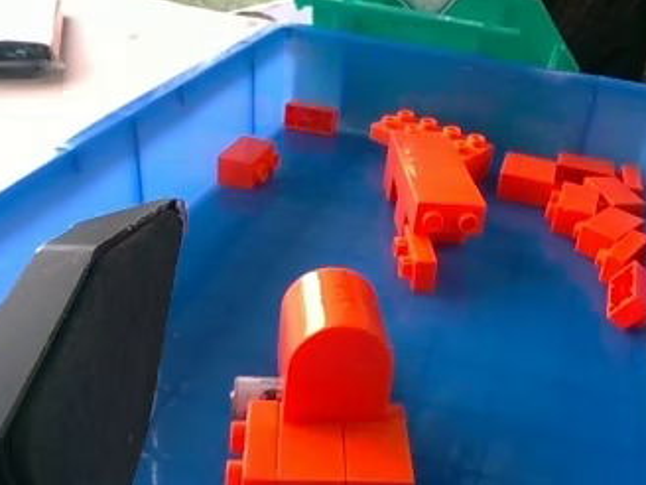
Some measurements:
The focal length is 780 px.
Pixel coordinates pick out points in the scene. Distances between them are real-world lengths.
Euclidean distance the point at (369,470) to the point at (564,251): 0.183 meters.
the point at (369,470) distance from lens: 0.210 meters.
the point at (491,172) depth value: 0.427 meters.
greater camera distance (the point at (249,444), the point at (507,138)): The point at (507,138).
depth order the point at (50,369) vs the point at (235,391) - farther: The point at (235,391).
